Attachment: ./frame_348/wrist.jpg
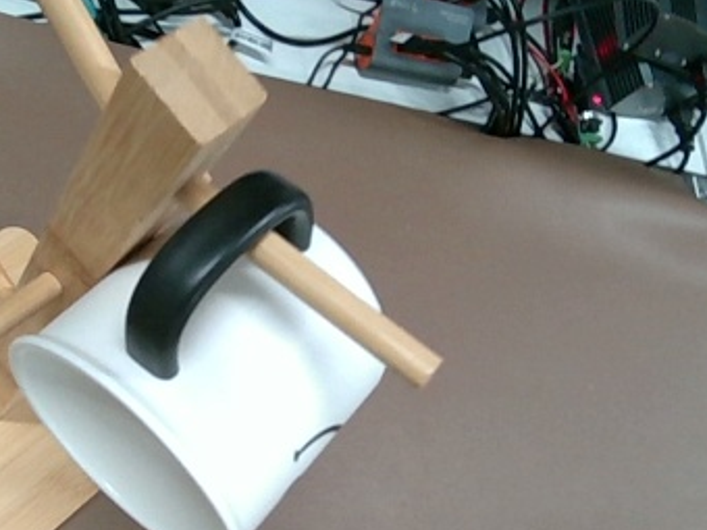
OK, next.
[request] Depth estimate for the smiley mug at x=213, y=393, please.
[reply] ~0.210 m.
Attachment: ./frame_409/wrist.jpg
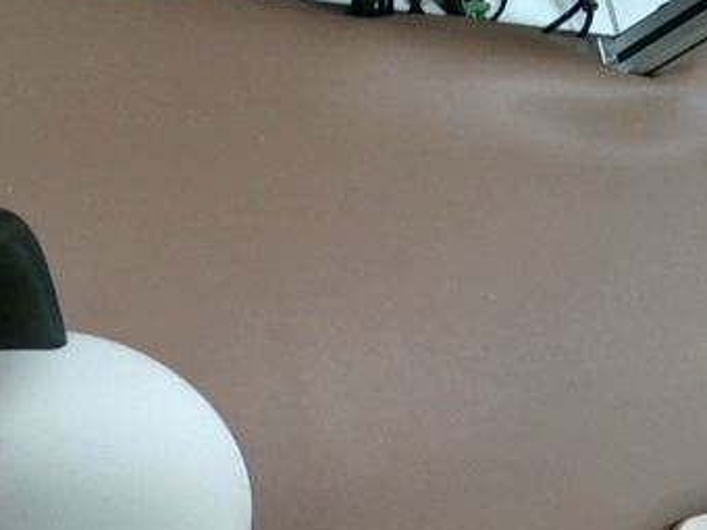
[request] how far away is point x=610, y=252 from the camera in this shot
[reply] ~0.720 m.
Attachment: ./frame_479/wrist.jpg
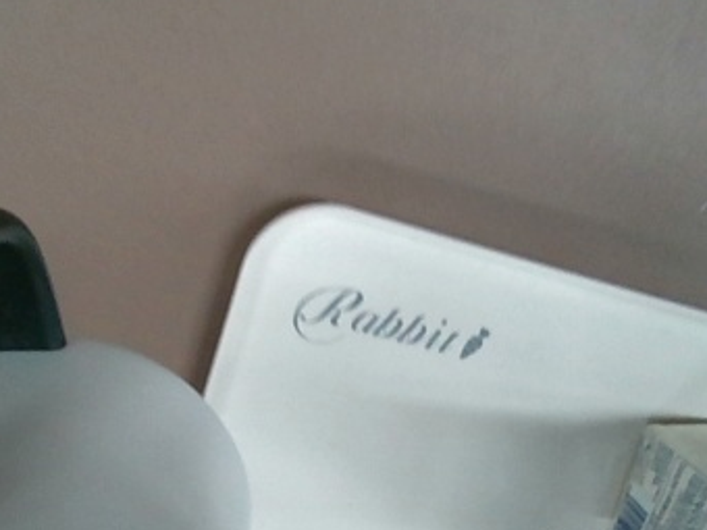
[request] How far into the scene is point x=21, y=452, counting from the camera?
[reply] ~0.120 m.
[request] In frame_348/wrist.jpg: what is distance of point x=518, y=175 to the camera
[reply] ~0.757 m.
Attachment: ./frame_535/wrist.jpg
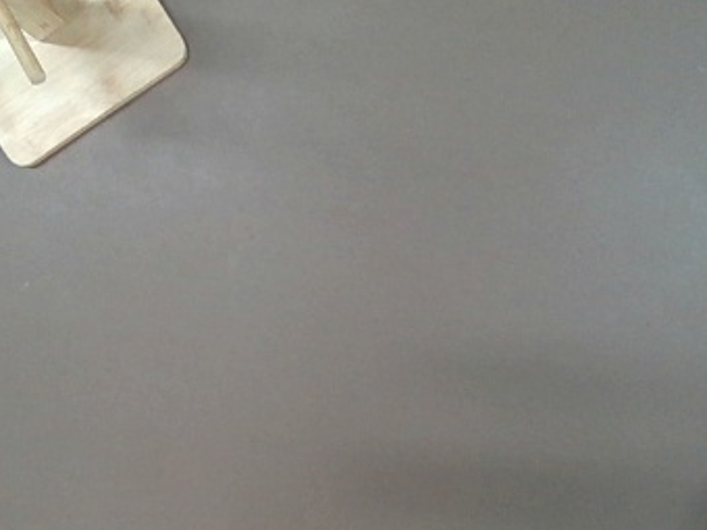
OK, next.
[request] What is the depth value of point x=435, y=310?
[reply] ~0.632 m.
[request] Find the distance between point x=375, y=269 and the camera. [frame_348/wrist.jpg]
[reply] ~0.636 m.
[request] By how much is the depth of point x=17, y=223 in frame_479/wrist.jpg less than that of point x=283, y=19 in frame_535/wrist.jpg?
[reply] 0.494 m.
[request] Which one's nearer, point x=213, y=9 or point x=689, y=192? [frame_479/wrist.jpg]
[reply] Point x=213, y=9.
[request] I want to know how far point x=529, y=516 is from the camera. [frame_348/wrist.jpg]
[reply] ~0.627 m.
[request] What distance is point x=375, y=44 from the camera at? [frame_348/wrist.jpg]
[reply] ~0.700 m.
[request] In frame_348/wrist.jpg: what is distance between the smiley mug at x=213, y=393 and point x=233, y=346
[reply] ~0.015 m.
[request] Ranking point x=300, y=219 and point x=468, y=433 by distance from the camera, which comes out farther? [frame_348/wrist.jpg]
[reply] Point x=468, y=433.
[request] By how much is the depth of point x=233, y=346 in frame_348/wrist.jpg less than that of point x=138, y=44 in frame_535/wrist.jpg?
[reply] 0.393 m.
